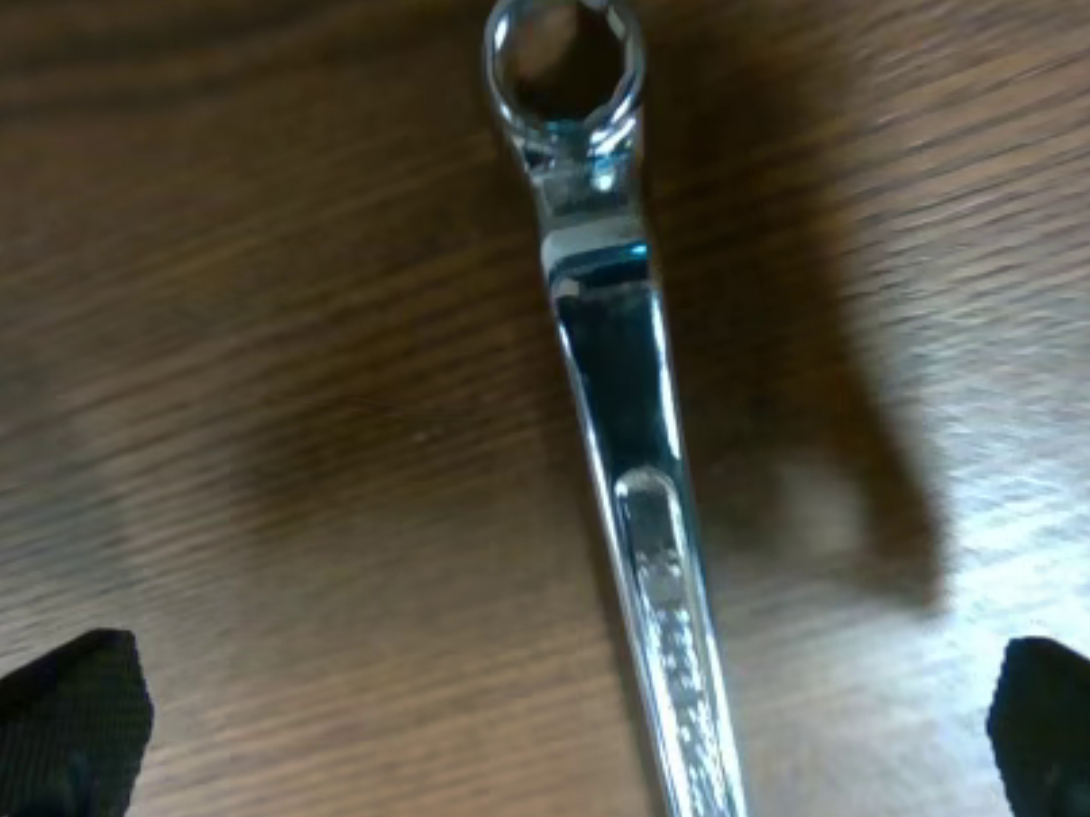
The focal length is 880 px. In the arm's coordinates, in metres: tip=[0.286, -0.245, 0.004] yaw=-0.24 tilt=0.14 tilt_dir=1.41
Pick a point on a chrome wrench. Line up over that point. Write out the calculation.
Chrome wrench: at (618, 420)
Where the gripper would land: (568, 604)
Offset right in the picture ~ 0.005 m
Offset up in the picture ~ 0.025 m
Picture right, in the arm's axes = (cos(yaw), sin(yaw)) = (cos(-0.24), sin(-0.24)) = (0.971, -0.238)
Picture up, in the arm's axes = (-sin(yaw), cos(yaw)) = (0.238, 0.971)
Move = offset right * picture right + offset up * picture up = 0.005 * (0.971, -0.238) + 0.025 * (0.238, 0.971) = (0.011, 0.023) m
New position = tip + move = (0.286, -0.245) + (0.011, 0.023) = (0.297, -0.222) m
Length of the move = sqrt(0.011**2 + 0.023**2) = 0.025 m
Lined up before the move (within 0.02 m)? 0.025 >= 0.02, so no
